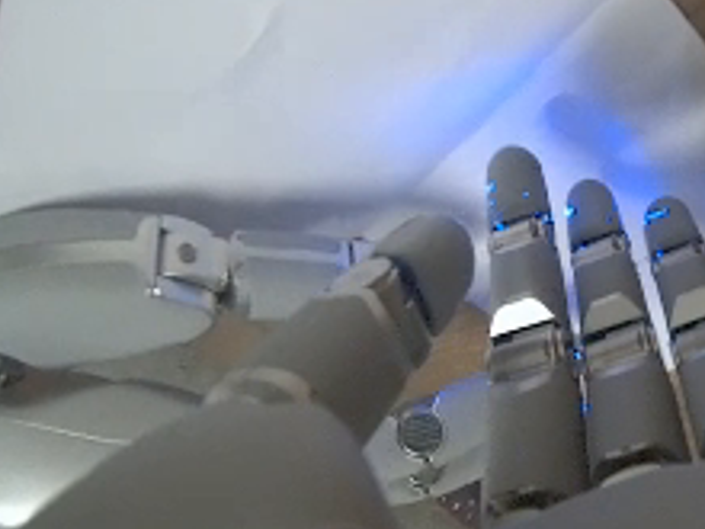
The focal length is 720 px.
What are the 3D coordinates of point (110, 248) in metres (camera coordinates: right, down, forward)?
(-0.054, -0.003, 0.201)

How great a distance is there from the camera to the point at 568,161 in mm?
194

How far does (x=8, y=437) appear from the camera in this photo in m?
0.22

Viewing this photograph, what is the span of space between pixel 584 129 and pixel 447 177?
0.04 m

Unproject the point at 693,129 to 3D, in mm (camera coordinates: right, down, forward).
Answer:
(87, -33, 171)

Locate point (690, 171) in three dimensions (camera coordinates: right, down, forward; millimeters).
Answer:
(90, -24, 177)

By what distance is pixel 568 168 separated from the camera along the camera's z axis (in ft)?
0.64

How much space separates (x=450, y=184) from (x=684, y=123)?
0.07 meters

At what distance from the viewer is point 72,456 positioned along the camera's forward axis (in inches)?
8.62

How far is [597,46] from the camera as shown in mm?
172

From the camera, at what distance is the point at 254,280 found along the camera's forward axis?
0.21 m

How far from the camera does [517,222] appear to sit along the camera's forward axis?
14.0 centimetres

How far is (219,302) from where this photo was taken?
209mm

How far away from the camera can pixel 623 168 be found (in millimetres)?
187
